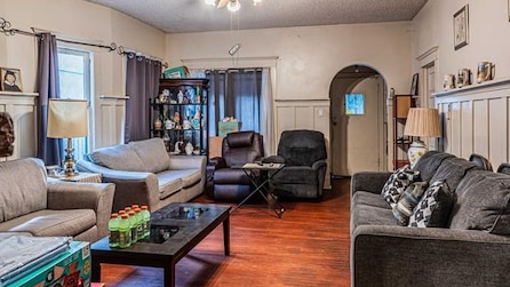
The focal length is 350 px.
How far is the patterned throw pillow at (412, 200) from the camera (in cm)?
257.8
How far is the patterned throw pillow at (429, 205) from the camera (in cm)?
213.1
